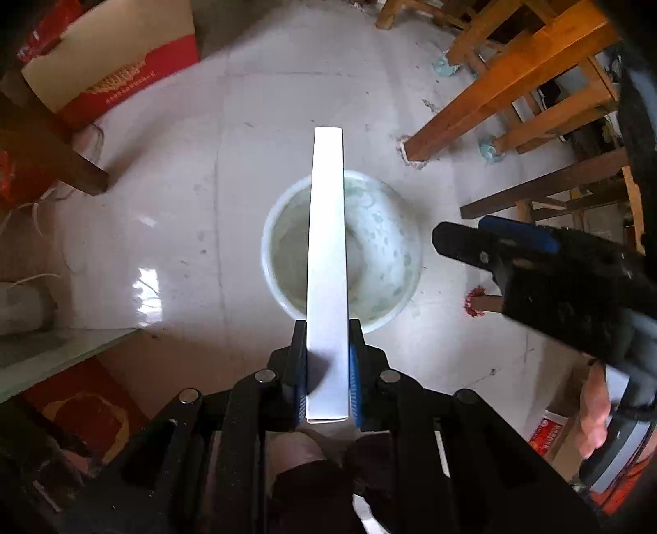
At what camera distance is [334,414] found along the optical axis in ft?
0.28

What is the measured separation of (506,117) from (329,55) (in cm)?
62.5

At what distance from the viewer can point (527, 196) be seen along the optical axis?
321mm

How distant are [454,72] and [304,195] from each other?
69.2 cm

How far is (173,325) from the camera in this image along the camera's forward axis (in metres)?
0.37

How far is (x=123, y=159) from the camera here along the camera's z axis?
35.0 centimetres

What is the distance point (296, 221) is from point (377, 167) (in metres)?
0.23

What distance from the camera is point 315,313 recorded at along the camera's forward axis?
0.308ft

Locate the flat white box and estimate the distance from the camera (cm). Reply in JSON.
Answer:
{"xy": [326, 263], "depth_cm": 10.1}

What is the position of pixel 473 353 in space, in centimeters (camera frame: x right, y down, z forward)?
(34.7, 21.2, 50.9)

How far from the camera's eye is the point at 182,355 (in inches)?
14.57

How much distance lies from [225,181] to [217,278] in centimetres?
17.0

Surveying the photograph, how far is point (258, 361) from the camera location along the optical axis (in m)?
0.40

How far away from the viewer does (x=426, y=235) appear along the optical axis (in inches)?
19.12

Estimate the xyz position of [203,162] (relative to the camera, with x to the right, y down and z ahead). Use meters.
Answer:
(-0.230, -0.187, 0.392)

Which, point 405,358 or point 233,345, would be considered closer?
point 233,345

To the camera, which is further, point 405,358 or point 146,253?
point 405,358

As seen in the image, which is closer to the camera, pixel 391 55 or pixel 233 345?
pixel 233 345
